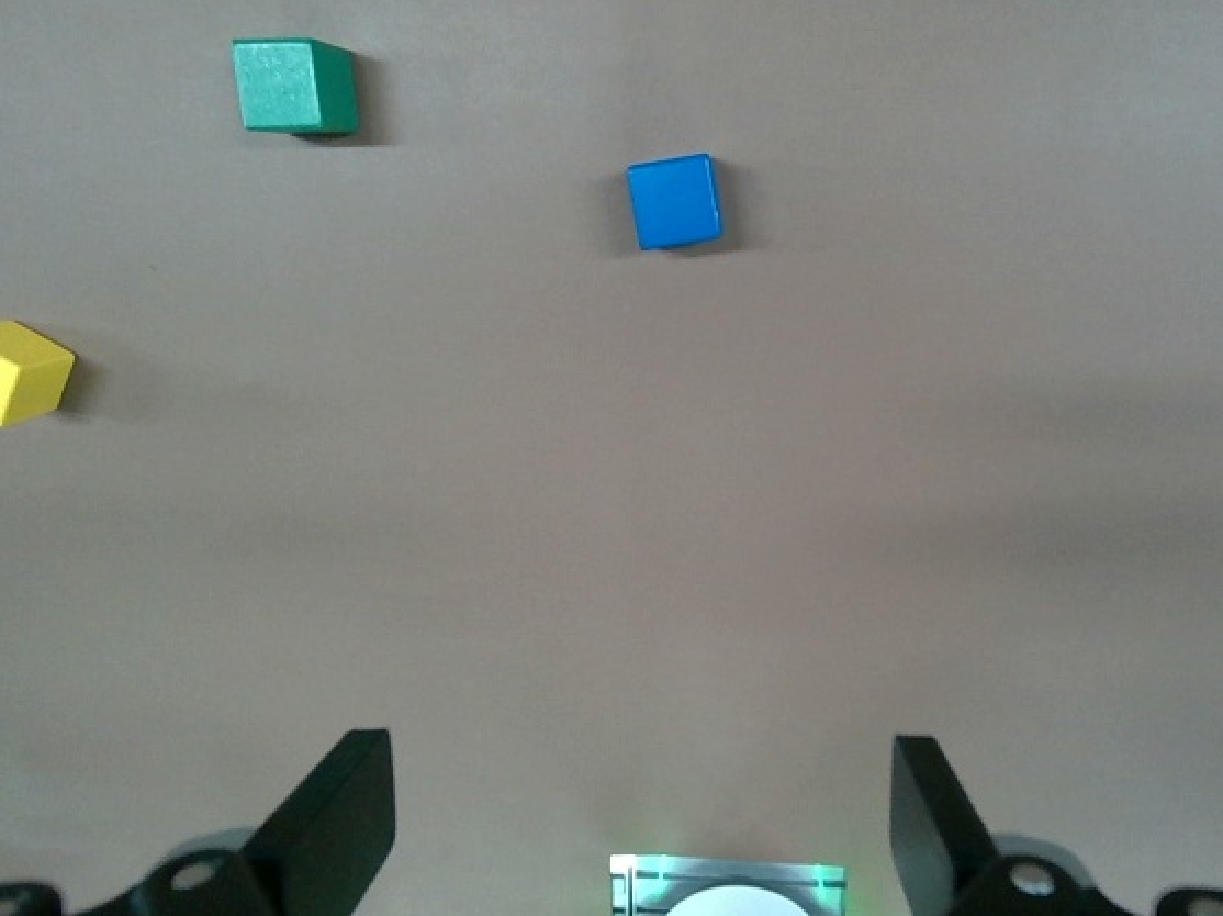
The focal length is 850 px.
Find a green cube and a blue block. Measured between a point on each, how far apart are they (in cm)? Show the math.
Green cube: at (295, 82), depth ~ 48.9 cm
Blue block: at (675, 190), depth ~ 49.1 cm
Offset in the image plane ~ 22.9 cm
Depth offset = 49.1 - 48.9 = 0.2 cm
Straight-line distance = sqrt(offset in the image plane**2 + depth offset**2) = sqrt(22.9**2 + 0.2**2) = 22.9 cm
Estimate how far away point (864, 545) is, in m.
0.612
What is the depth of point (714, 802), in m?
0.685
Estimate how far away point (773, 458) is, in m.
0.596
